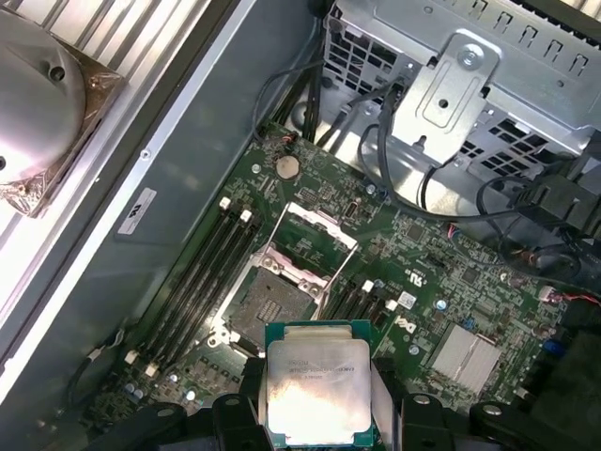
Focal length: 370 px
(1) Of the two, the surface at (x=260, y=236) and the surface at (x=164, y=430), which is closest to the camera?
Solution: the surface at (x=164, y=430)
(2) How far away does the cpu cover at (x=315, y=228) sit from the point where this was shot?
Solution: 32.1 cm
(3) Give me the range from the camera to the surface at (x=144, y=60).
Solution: 35.9 cm
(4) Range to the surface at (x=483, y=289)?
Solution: 31.5 cm
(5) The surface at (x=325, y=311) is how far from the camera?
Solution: 31.5 cm
